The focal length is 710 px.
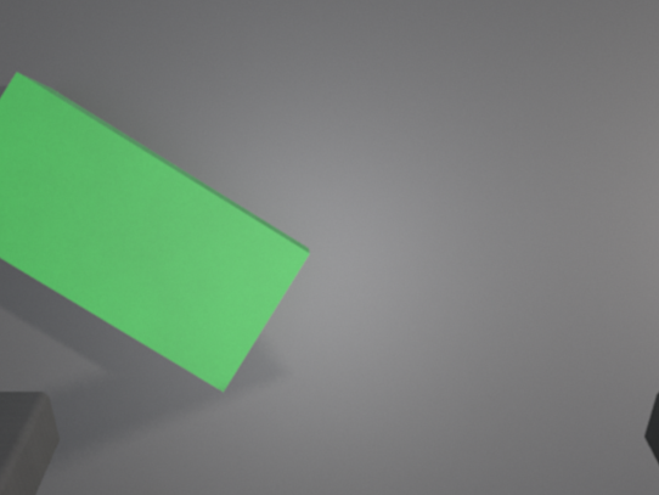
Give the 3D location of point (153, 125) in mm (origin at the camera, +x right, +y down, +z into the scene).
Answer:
(-43, -30, 174)

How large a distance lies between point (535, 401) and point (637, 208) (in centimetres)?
5.5

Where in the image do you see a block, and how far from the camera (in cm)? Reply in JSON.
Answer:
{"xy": [119, 230], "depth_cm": 15.4}

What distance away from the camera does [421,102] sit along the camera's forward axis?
6.91 inches

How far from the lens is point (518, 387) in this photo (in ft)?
0.592

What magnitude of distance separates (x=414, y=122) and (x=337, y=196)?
0.026 m

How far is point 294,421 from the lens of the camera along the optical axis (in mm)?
179

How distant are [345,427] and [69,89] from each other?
107 mm

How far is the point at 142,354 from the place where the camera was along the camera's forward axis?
17.7 cm

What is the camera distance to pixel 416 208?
17.7 centimetres

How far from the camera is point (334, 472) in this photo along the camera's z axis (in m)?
0.180

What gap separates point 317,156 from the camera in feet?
0.575

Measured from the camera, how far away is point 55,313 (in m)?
0.175

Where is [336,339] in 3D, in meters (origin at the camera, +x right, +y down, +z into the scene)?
(0.002, 0.023, 0.178)
